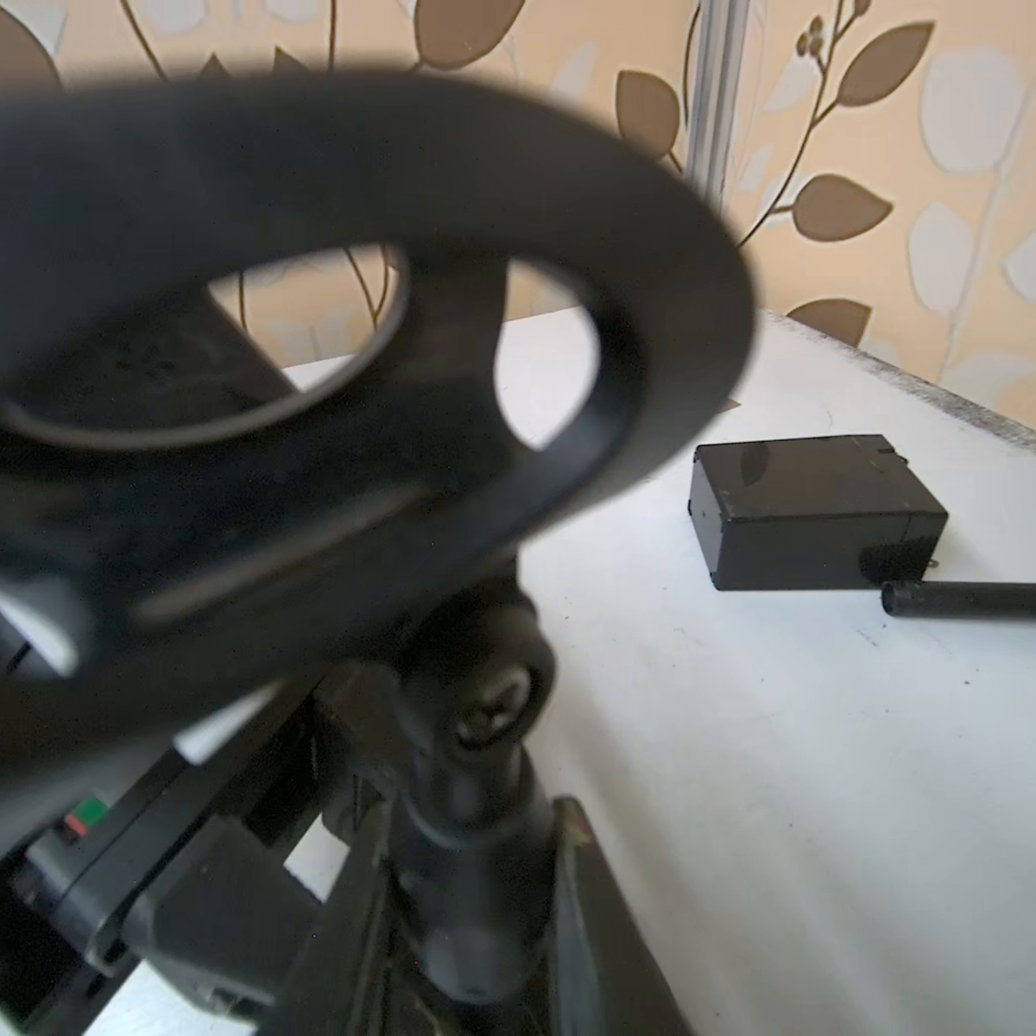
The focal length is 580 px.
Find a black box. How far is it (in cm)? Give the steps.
Location: (806, 512)
Edges: (815, 437), (820, 588)
Apparent size = √((820 − 815)² + (588 − 437)²) = 151 px
Physical size ≈ 7.8 cm
Distance from the camera = focal length × physical size ÷ apparent size = 580 × 7.8 ÷ 151 = 30.0 cm
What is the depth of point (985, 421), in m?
0.40
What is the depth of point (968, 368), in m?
0.44
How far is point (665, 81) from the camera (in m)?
0.60
